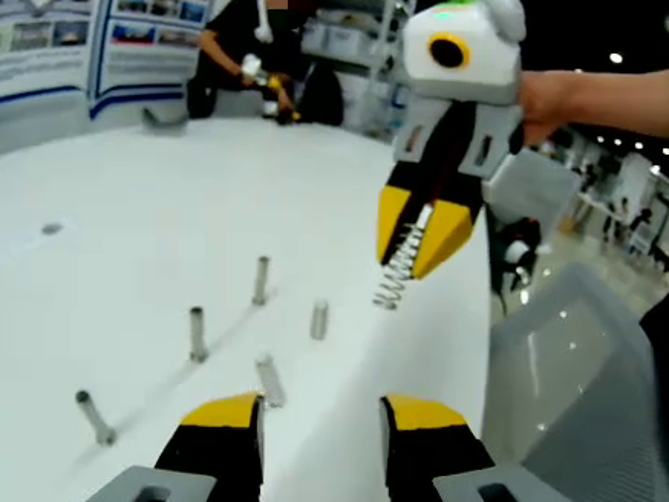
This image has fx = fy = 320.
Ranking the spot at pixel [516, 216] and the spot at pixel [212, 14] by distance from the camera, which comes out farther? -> spot at pixel [212, 14]
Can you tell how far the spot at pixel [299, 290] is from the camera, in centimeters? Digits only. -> 39.1
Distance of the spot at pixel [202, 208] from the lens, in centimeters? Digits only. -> 51.5
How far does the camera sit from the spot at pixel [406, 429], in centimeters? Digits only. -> 8.4
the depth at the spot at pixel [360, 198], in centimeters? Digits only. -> 74.9
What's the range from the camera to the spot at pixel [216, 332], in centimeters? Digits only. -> 29.6
